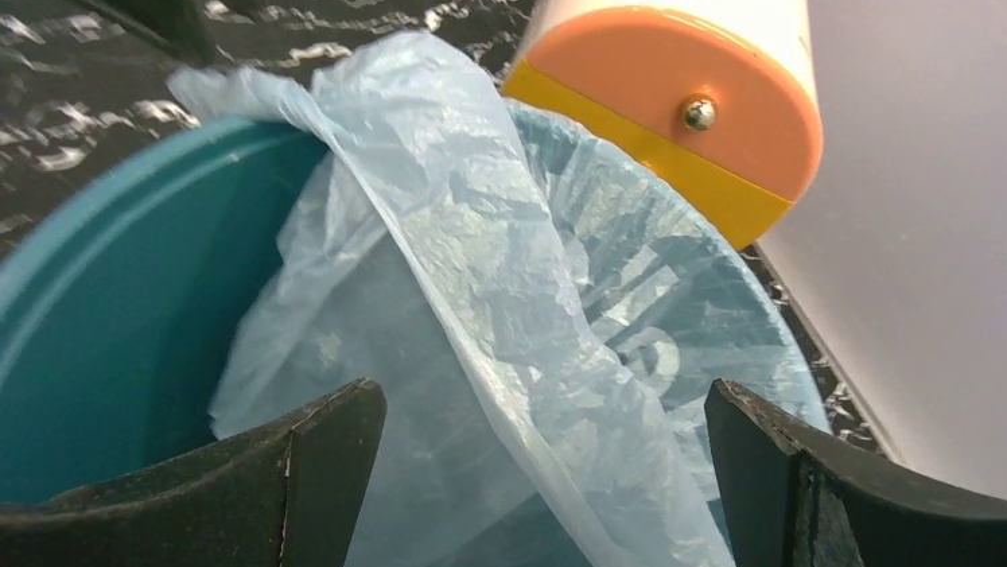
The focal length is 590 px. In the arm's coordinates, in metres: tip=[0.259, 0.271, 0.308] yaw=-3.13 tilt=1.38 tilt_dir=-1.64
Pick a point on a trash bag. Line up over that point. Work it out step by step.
Trash bag: at (509, 280)
Spot straight below the gripper: (529, 403)
Gap right in the picture ≈ -0.009 m
Gap up in the picture ≈ 0.034 m
Picture right, in the arm's axes = (cos(yaw), sin(yaw)) = (cos(-3.13), sin(-3.13)) = (-1.000, -0.012)
Picture up, in the arm's axes = (-sin(yaw), cos(yaw)) = (0.012, -1.000)
Move = gap right · picture right + gap up · picture up = -0.009 · (-1.000, -0.012) + 0.034 · (0.012, -1.000) = (0.009, -0.034) m
New position = tip + move = (0.259, 0.271) + (0.009, -0.034) = (0.268, 0.237) m
Length of the move = √(0.009² + (-0.034)²) = 0.035 m
Lined up to begin with (within 0.02 m)? 0.035 ≥ 0.02, so no
